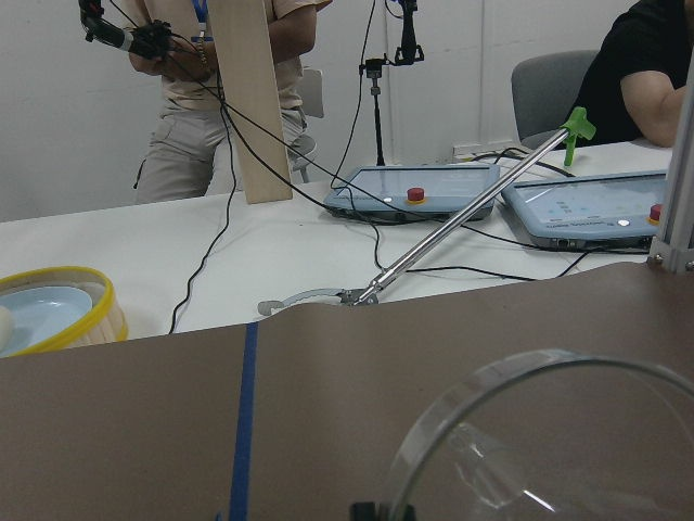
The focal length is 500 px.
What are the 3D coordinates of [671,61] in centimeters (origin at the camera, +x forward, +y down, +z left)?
(110.5, -44.5, -71.7)

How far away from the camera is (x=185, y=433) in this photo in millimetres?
331

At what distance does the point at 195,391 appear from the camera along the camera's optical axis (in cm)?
36.7

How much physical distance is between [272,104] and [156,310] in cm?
44.7

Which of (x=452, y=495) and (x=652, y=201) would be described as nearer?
(x=452, y=495)

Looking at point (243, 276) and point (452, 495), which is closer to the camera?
point (452, 495)

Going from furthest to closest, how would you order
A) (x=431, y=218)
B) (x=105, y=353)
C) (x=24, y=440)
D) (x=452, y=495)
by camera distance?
(x=431, y=218) → (x=105, y=353) → (x=24, y=440) → (x=452, y=495)

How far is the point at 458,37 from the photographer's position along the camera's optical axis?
6.752 feet

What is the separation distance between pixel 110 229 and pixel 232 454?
30.41 inches

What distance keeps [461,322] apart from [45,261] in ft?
2.501

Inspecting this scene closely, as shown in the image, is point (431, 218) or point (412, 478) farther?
point (431, 218)

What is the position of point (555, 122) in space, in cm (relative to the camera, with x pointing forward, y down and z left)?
(165.0, -46.1, -68.4)

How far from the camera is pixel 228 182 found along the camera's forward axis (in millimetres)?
1182

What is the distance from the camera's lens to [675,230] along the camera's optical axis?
1.383 feet

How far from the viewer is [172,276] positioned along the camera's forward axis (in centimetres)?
76.7

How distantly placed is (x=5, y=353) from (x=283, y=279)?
0.340 meters

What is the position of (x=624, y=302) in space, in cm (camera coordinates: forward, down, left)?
(41.4, 3.3, -22.8)

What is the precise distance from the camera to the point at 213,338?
42.5 centimetres

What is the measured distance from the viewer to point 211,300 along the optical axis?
69.1cm

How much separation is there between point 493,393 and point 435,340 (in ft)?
0.626

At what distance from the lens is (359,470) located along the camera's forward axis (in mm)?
293

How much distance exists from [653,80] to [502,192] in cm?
53.7

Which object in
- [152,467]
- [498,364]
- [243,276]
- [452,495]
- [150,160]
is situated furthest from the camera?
[150,160]
